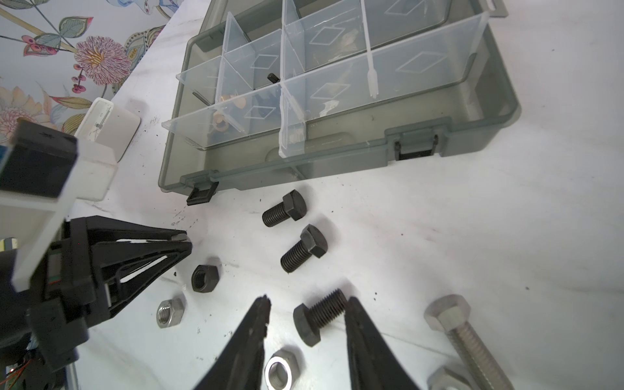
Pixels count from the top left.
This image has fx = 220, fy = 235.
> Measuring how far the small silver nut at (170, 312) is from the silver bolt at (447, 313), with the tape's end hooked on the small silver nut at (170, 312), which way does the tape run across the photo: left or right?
right
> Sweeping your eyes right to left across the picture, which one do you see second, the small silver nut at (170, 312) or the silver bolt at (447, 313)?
the small silver nut
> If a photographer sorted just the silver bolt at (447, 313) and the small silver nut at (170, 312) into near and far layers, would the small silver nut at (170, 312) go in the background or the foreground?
the background
